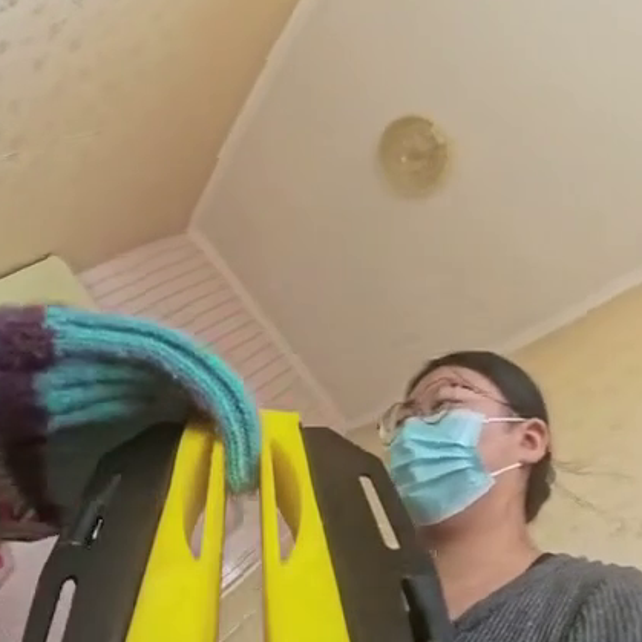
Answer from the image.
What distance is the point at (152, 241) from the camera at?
Around 3.84 m.

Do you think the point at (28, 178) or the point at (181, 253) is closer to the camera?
It's the point at (28, 178).

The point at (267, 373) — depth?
Looks like 4.00 m.

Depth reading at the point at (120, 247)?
3.54 m, roughly.

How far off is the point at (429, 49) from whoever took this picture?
Around 2.18 m.

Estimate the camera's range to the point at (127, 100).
Around 2.34 m.

